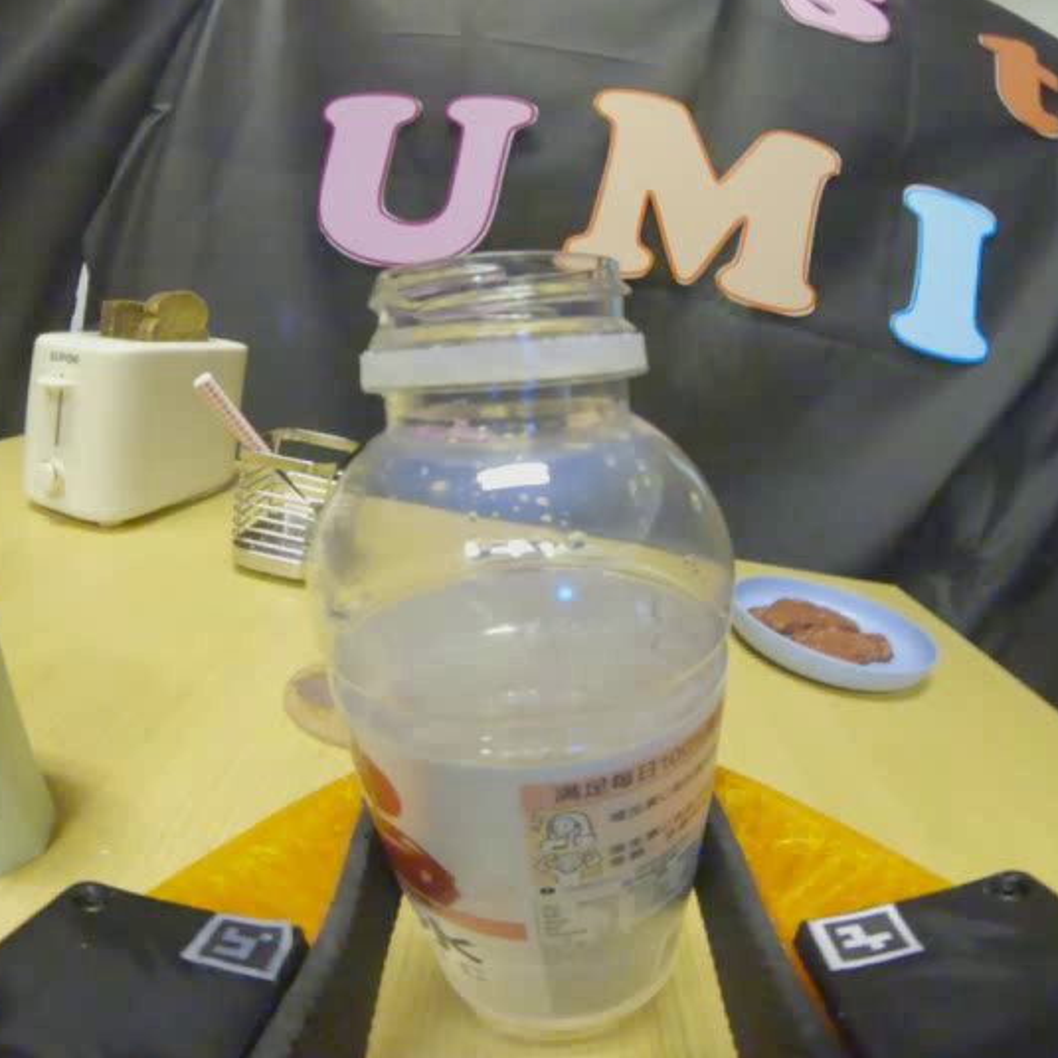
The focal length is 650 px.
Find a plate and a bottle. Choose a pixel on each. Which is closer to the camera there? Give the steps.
Plate: pixel (886, 675), depth ~ 40.9 cm
Bottle: pixel (517, 542), depth ~ 8.3 cm
Comparison: 8.3 < 40.9
Closer to the camera: bottle
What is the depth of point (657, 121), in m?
0.699
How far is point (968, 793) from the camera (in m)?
0.291
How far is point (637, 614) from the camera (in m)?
0.085
